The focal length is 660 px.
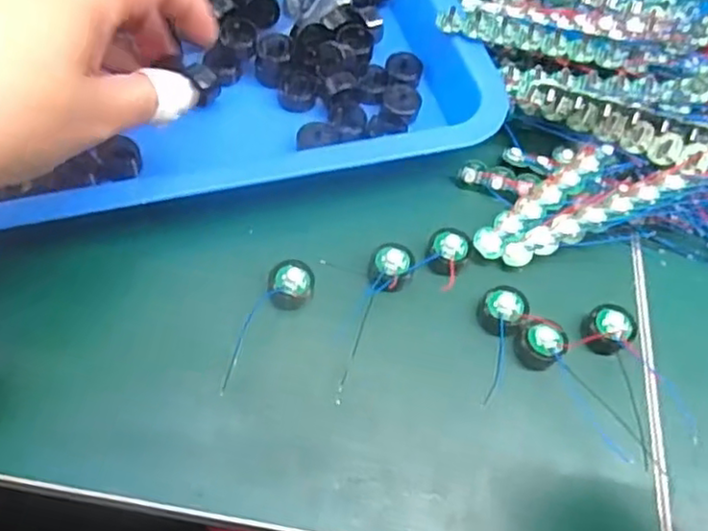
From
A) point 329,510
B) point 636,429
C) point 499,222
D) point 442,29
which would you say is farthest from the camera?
point 442,29

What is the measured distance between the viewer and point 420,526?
10.33 inches

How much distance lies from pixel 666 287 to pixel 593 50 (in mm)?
128

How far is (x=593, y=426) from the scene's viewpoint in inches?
11.54

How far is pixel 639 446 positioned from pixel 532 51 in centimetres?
20.3

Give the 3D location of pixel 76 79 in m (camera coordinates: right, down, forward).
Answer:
(-0.099, -0.066, 0.227)

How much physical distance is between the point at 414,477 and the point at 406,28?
259 millimetres

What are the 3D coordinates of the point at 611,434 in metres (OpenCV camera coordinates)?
(0.110, 0.073, 0.293)

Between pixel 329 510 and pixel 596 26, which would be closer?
pixel 329 510

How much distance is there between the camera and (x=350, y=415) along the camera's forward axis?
282mm

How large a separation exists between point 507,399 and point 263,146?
0.171 meters

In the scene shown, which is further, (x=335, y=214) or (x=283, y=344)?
(x=335, y=214)

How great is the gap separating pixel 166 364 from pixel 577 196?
0.223 m

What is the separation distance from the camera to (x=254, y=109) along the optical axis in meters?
0.359

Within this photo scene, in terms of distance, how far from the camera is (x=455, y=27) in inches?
14.22

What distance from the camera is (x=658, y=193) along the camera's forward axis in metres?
0.335

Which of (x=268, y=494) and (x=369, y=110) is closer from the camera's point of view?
(x=268, y=494)

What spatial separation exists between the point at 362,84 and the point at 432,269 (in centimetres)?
12.4

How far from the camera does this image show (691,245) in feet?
1.124

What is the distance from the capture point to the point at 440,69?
1.228 feet

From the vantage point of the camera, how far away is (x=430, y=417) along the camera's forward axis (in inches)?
11.31

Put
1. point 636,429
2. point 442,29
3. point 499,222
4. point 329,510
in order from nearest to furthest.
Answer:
point 329,510
point 636,429
point 499,222
point 442,29

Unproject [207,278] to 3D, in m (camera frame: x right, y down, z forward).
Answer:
(-0.077, 0.007, 0.336)
